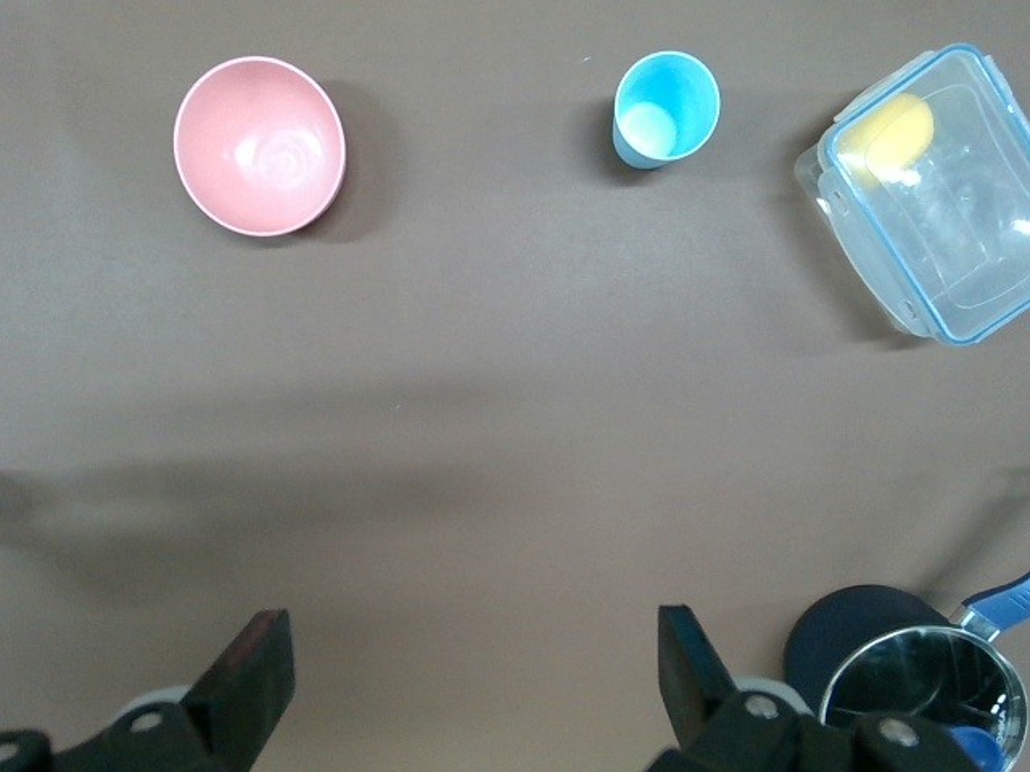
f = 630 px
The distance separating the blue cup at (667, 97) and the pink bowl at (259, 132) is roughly 338mm.
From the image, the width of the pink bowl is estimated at 131mm.
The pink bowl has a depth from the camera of 518mm.
